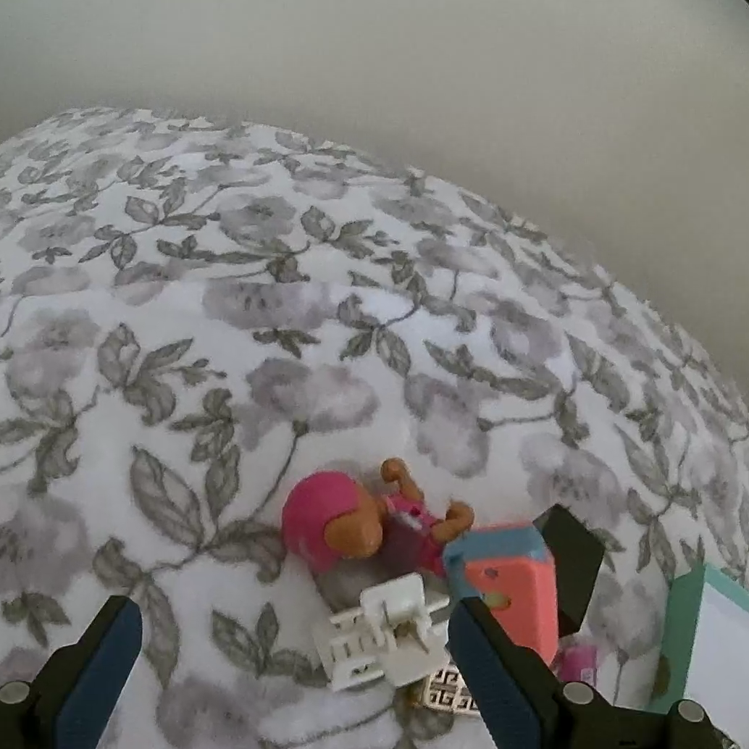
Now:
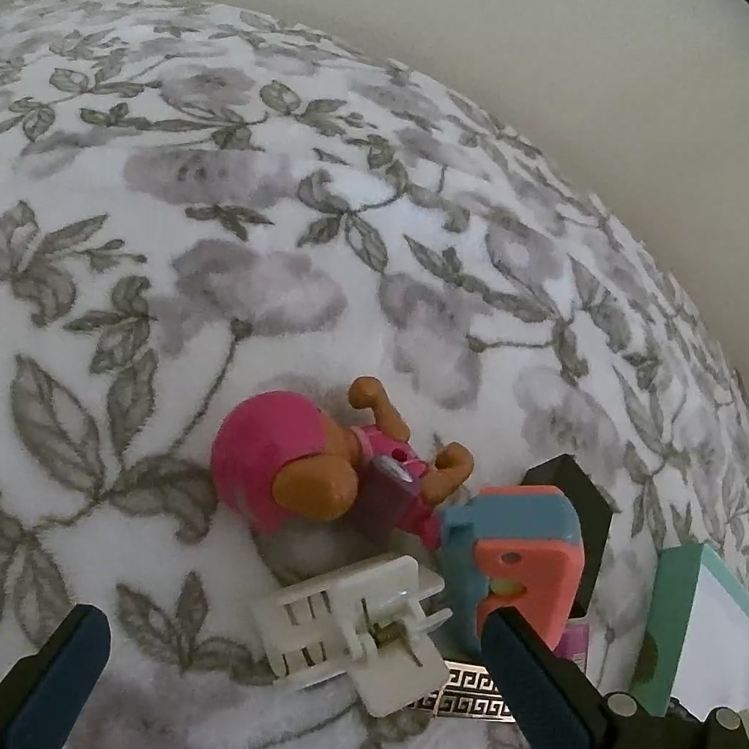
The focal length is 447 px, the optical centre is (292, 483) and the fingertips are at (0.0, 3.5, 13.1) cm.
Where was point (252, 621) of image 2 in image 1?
[311, 638]
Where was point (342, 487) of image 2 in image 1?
[370, 532]
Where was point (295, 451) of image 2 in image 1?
[337, 510]
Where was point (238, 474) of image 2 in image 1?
[300, 530]
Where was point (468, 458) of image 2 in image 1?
[469, 511]
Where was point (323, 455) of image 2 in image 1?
[357, 512]
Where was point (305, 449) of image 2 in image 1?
[344, 508]
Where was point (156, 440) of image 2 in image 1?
[241, 509]
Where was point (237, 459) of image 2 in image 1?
[298, 519]
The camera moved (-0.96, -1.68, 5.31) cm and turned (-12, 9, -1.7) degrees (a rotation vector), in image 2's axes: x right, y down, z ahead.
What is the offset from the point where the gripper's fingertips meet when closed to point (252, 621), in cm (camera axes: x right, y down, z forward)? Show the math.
In image 1: (311, 638)
Lens distortion: small
With the camera's turn undone = (311, 638) rotated by (12, -9, 1.7) degrees = (238, 539)
Parallax in y = 539 − 621 = -82 px
Pixels from centre = 539 − 483 = 56 px
Depth = (focal length × move down − pixels from centre × move ahead) / parallax = (447 × (-1.68) − 56 × 5.31) / (-82) = (-750.96 − 297.36) / (-82) = -1048.32 / (-82) = 12.8 cm
Right of the camera ≈ -1.2 cm
Down from the camera ≈ 4.1 cm
From the fingertips = (right, down, depth) − fingertips = (-1.2, 4.1, 12.8) − (0.0, 3.5, 13.1) = (-1.2, 0.6, -0.3) cm
Between the fingers? yes
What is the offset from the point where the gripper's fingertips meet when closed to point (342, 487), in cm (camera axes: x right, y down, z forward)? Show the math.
In image 1: (370, 532)
Lens distortion: small
With the camera's turn undone = (370, 532) rotated by (12, -9, 1.7) degrees = (299, 439)
Parallax in y = 439 − 487 = -48 px
Pixels from centre = 439 − 483 = -44 px
Depth = (focal length × move down − pixels from centre × move ahead) / parallax = (447 × (-1.68) − (-44) × 5.31) / (-48) = (-750.96 − (-233.64)) / (-48) = -517.32 / (-48) = 10.8 cm
Right of the camera = (x − centre x) × depth / focal length = (342 − 292) × 10.8 / 447 = 1.2 cm
Down from the camera = (y − centre y) × depth / focal length = (487 − 483) × 10.8 / 447 = 0.1 cm
From the fingertips = (right, down, depth) − fingertips = (1.2, 0.1, 10.8) − (0.0, 3.5, 13.1) = (1.2, -3.4, -2.3) cm
Between the fingers? no
